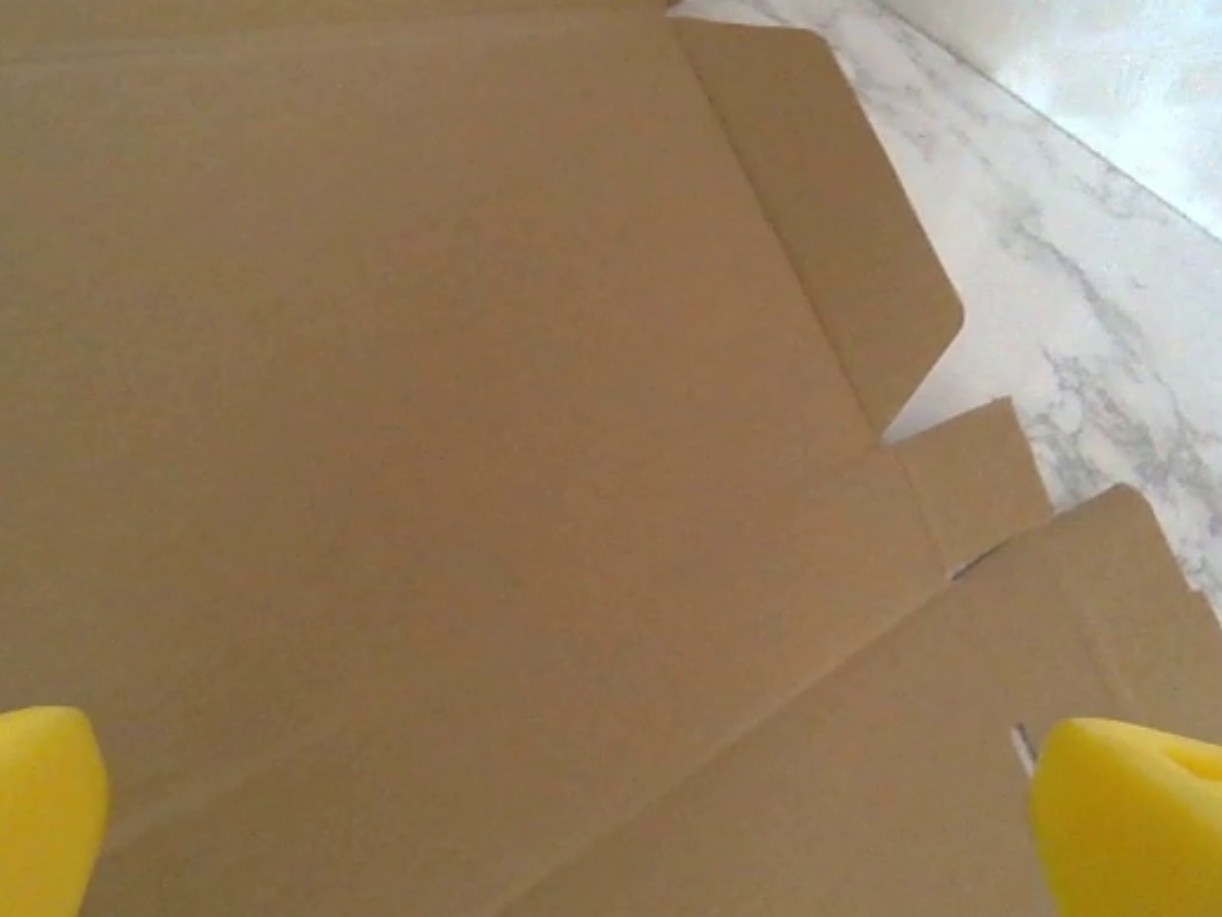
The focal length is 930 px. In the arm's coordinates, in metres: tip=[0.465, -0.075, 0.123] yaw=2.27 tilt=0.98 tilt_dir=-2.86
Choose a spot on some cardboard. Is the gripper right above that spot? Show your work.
Cardboard: at (368, 347)
Going straight down, the gripper lands at: (288, 781)
Gap right in the image: about 0.008 m
Gap up in the image: about 0.098 m
Image right, in the arm's axes = (cos(yaw), sin(yaw)) = (cos(2.27), sin(2.27)) = (-0.644, 0.765)
Image up, in the arm's axes = (-sin(yaw), cos(yaw)) = (-0.765, -0.644)
Move = gap right * image right + gap up * image up = 0.008 * (-0.644, 0.765) + 0.098 * (-0.765, -0.644) = (-0.080, -0.057) m
Target = tip + move = (0.465, -0.075) + (-0.080, -0.057) = (0.385, -0.132) m
Distance to move = sqrt((-0.080)^2 + (-0.057)^2) = 0.098 m
Lined up (within 0.02 m)? 0.098 >= 0.02, so no
